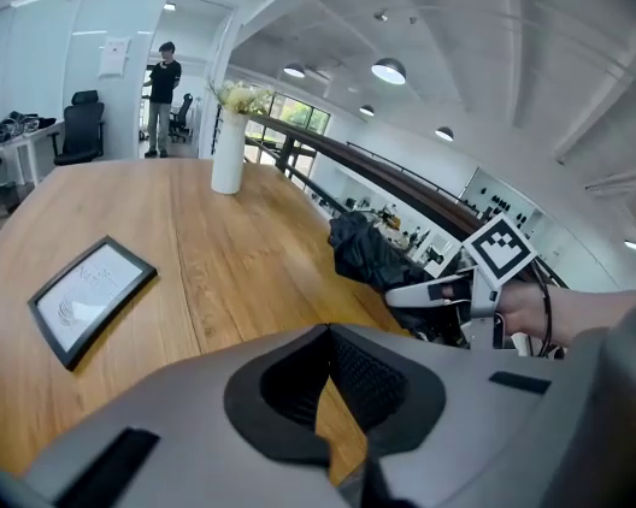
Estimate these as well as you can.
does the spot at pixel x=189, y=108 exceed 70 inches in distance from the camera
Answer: Yes.
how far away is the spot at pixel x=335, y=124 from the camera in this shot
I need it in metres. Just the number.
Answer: 6.199
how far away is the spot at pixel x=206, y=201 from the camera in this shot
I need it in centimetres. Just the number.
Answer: 44.4
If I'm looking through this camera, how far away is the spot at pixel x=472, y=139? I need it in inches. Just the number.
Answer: 146.6
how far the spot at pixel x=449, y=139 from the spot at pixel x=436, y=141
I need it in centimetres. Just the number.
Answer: 140.7
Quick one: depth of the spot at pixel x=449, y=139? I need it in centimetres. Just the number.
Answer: 347.7
